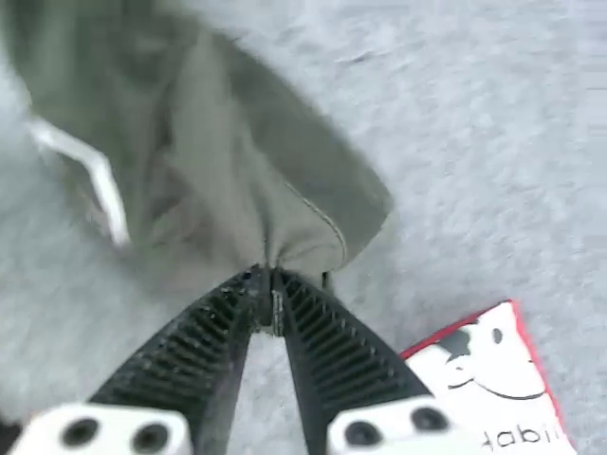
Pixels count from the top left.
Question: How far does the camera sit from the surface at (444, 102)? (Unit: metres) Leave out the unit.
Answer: 0.268

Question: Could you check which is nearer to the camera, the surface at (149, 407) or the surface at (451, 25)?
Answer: surface at (149, 407)

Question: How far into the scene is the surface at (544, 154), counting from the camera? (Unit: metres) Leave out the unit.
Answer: 0.284

